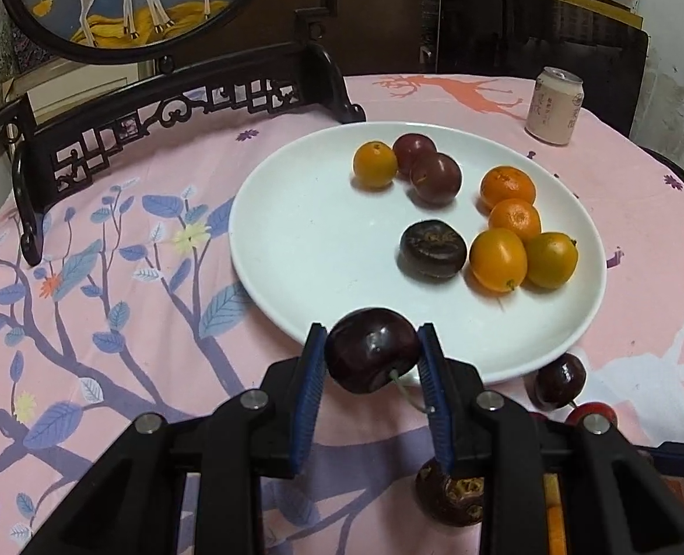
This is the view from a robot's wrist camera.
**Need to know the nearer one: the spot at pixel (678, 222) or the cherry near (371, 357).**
The cherry near (371, 357)

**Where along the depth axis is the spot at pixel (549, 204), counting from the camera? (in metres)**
0.252 m

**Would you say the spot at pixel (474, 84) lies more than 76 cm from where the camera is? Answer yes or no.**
No

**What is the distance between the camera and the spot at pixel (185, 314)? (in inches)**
8.2 in

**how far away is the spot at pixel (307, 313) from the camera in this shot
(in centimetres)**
19.5 cm

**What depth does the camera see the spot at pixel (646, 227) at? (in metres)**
0.256 m

